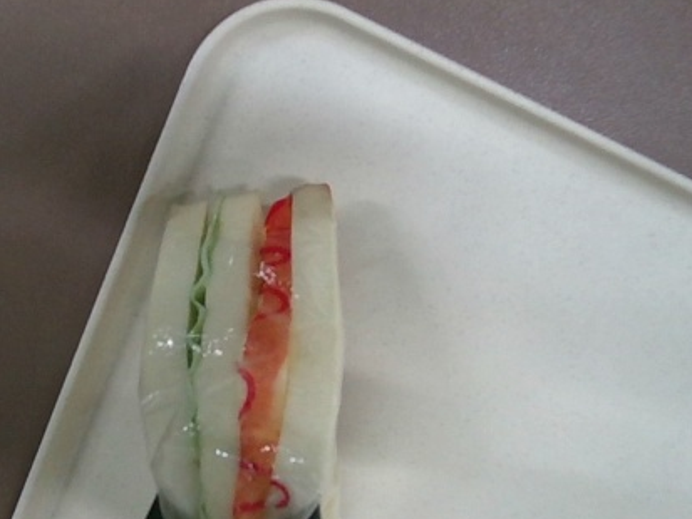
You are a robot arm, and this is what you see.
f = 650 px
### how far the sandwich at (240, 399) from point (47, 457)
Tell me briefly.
Around 0.129 m.

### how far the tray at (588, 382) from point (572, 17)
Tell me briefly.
Around 0.113 m.

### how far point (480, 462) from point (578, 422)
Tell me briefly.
Around 0.035 m.

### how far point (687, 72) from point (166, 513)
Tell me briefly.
Around 0.183 m.

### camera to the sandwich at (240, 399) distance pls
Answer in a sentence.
Its depth is about 0.133 m.

